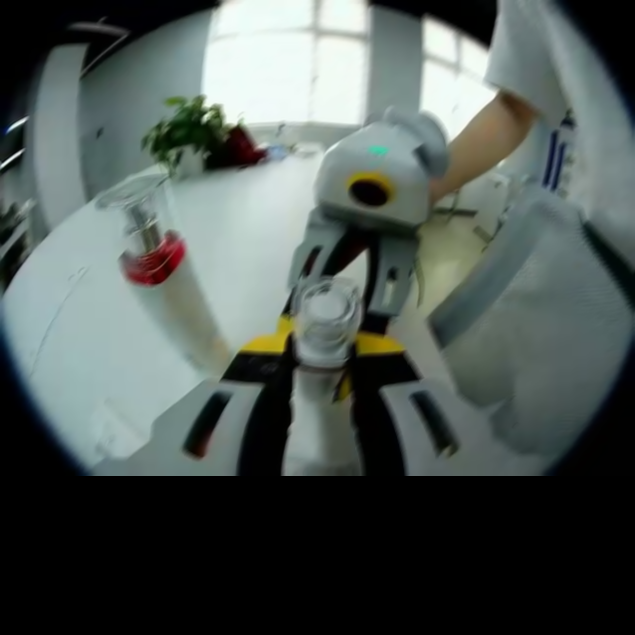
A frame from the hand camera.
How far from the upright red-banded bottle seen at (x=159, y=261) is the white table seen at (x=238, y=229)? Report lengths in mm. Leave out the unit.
297
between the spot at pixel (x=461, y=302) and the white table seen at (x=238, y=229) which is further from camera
white table seen at (x=238, y=229)
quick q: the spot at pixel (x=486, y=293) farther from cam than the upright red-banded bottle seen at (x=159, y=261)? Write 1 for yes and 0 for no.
1
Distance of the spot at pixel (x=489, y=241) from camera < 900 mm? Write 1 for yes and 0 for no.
0
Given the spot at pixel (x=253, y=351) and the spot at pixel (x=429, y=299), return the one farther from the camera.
spot at pixel (x=429, y=299)
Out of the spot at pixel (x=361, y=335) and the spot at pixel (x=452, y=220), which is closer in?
spot at pixel (x=361, y=335)
